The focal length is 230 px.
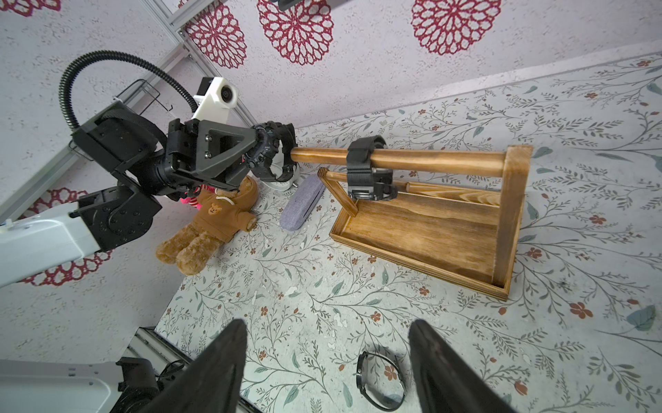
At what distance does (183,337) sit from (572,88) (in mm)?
962

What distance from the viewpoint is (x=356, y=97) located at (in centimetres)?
71.1

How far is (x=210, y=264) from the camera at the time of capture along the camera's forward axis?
0.66m

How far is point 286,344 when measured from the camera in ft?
1.40

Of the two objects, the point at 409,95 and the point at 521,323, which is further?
the point at 409,95

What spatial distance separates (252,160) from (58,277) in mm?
612

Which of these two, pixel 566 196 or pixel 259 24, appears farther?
pixel 259 24

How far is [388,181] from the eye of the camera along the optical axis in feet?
0.83

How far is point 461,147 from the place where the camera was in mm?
481

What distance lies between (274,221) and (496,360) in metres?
0.52

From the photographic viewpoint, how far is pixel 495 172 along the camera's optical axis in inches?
6.66

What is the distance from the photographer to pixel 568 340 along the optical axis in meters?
0.27

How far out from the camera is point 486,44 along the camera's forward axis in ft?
1.66

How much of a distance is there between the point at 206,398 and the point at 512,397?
1.166ft

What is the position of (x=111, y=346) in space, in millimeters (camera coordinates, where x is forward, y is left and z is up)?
(609, 573, -355)

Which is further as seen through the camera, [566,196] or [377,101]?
[377,101]

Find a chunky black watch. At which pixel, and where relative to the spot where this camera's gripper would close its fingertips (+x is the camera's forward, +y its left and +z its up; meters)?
(276, 150), offset (0.192, 0.065, 0.111)

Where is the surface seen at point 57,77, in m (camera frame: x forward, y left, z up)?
(0.522, 0.613, 0.262)
